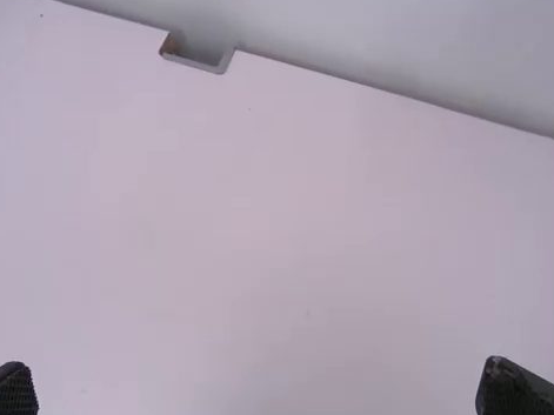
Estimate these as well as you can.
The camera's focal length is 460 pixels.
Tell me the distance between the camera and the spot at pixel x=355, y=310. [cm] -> Its depth is about 33.0 centimetres.
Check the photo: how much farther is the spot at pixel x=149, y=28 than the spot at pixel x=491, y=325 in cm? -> Close to 9.9 centimetres.
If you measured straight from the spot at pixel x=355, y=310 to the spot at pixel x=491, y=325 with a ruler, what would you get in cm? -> Looks like 9.6 centimetres.
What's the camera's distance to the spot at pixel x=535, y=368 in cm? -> 32.0 centimetres.
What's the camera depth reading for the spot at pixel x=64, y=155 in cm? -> 36.9 centimetres from the camera.
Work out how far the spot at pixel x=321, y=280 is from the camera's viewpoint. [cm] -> It's 33.8 centimetres away.
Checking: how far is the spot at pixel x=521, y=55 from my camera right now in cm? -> Its depth is about 36.7 centimetres.
